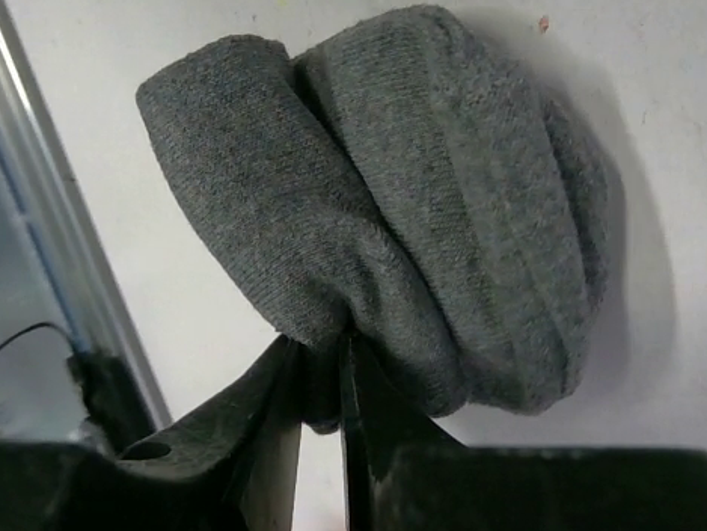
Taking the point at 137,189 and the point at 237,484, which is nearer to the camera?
the point at 237,484

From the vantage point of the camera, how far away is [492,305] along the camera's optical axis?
0.114m

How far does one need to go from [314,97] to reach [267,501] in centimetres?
8.3

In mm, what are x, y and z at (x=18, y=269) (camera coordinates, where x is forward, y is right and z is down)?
(380, -218, 2)

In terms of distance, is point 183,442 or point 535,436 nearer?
point 183,442

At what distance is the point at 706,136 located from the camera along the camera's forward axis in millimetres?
96

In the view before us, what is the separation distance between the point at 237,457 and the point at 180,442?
0.036 feet

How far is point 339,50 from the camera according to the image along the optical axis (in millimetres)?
119

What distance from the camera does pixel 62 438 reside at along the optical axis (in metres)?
0.475

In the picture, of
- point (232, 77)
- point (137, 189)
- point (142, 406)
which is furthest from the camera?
point (142, 406)

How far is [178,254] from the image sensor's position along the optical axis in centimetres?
23.2

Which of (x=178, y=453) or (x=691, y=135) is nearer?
(x=178, y=453)

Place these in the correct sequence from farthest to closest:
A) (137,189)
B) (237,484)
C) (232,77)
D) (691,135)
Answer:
(137,189) > (232,77) > (691,135) > (237,484)

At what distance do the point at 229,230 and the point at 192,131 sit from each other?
0.022 m

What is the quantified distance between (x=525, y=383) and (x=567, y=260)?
28 millimetres

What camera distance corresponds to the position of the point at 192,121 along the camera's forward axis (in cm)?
12.5

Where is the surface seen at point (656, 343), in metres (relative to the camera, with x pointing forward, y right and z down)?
(0.115, 0.058, 0.015)

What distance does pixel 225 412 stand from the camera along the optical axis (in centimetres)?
9.2

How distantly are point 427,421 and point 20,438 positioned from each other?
2.133ft

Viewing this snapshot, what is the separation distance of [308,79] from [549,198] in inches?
2.37

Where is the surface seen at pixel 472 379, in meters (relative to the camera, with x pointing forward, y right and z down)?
(0.126, 0.025, 0.024)

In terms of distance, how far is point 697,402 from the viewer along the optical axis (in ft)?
0.372

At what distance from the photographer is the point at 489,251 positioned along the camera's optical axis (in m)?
0.107
